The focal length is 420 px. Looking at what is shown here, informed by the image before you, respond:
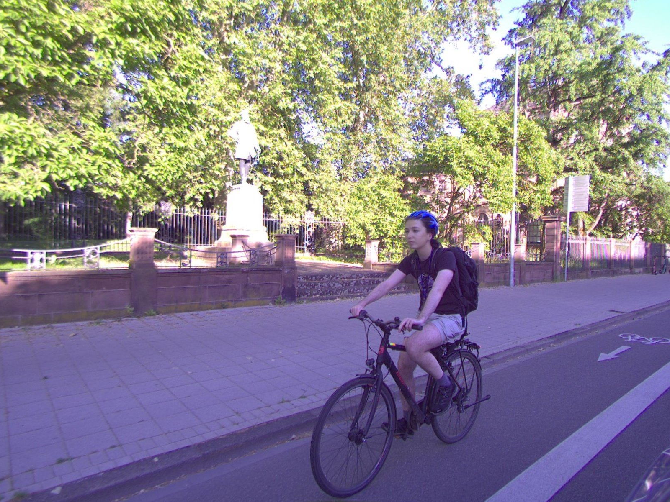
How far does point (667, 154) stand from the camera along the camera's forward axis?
25.9m

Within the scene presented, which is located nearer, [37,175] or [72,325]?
[37,175]

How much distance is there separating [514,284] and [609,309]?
487 cm

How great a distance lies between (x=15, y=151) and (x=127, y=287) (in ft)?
8.30

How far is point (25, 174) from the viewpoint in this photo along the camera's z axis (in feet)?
18.1

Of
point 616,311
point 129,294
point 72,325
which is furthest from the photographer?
point 616,311

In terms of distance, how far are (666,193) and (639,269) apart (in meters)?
5.40

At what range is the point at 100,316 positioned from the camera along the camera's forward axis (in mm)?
6869

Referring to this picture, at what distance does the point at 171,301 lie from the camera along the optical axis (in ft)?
24.9

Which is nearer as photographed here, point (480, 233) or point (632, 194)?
point (480, 233)

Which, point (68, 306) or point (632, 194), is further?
point (632, 194)

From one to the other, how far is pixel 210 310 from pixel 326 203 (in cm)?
2118

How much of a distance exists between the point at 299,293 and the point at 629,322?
23.9ft

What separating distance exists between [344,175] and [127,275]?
3085cm

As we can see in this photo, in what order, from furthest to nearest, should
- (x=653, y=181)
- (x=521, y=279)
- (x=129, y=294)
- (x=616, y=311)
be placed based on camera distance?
(x=653, y=181) > (x=521, y=279) > (x=616, y=311) > (x=129, y=294)

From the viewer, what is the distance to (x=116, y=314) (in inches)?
277

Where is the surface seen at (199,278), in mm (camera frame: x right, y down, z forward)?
(-2553, 498, 7890)

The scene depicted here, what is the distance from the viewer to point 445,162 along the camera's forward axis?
598 inches

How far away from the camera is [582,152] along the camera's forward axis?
23.9 metres

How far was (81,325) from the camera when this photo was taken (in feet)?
20.6

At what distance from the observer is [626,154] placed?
2379cm

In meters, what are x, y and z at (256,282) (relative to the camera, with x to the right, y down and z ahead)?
(-1.64, 0.62, 8.67)

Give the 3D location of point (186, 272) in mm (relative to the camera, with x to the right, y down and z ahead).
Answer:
(-2746, 389, 7721)
